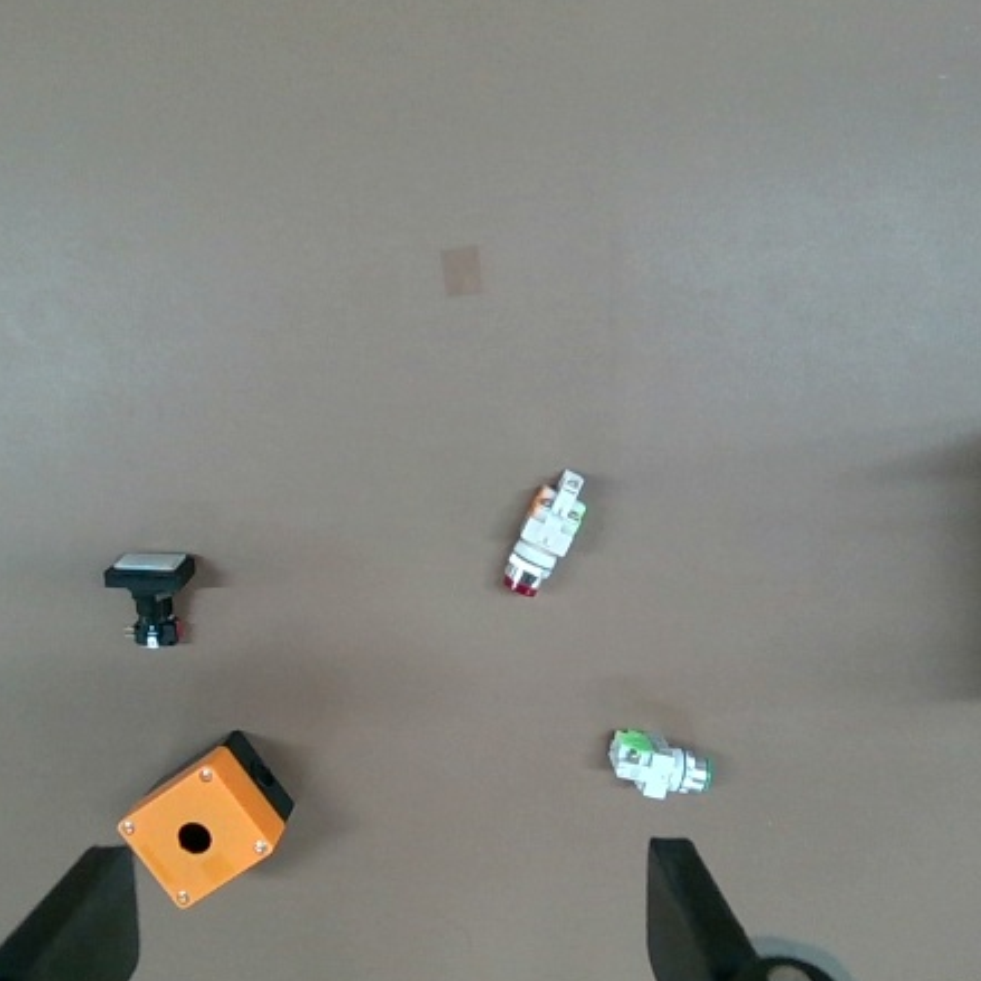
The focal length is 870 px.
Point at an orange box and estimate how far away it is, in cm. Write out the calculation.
Location: (208, 825)
Edge pixels: (175, 775), (246, 870)
Size in the image = √((246 − 175)² + (870 − 775)²) = 119 px
True size ≈ 7.5 cm
Depth = focal length × true size / size in the image = 870 × 7.5 / 119 = 54.8 cm
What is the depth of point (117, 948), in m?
0.143
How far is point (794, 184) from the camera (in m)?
0.528
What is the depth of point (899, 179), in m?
0.524
